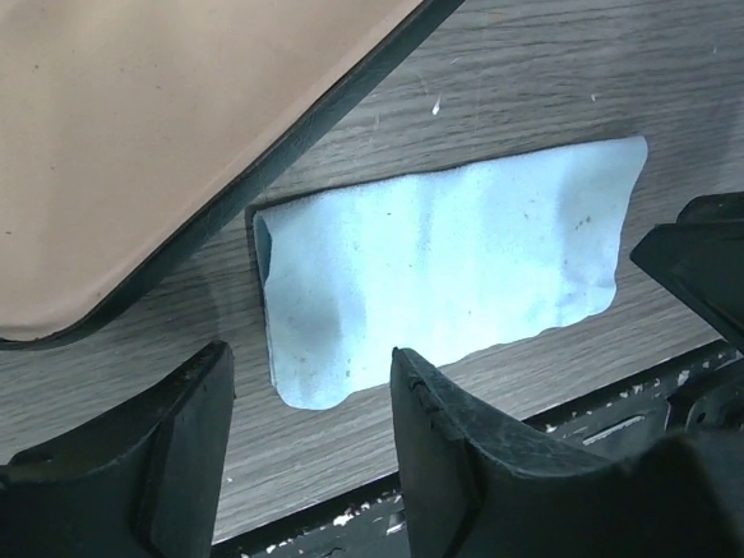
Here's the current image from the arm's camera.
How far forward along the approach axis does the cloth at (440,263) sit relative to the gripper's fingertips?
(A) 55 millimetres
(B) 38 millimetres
(B) 38 millimetres
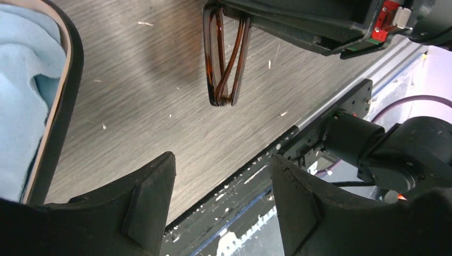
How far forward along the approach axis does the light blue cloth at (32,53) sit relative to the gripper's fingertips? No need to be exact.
7 millimetres
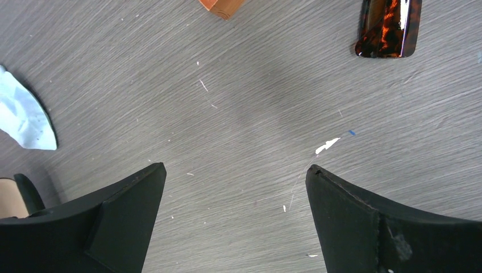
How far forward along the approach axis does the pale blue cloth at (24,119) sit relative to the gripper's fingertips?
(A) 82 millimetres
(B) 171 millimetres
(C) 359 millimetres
(B) 171 millimetres
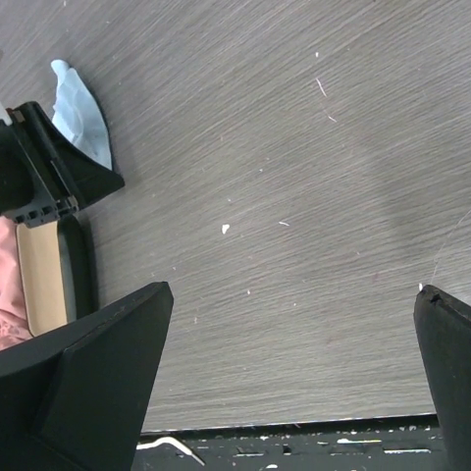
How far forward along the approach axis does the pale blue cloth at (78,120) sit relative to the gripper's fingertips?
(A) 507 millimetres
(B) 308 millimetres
(B) 308 millimetres
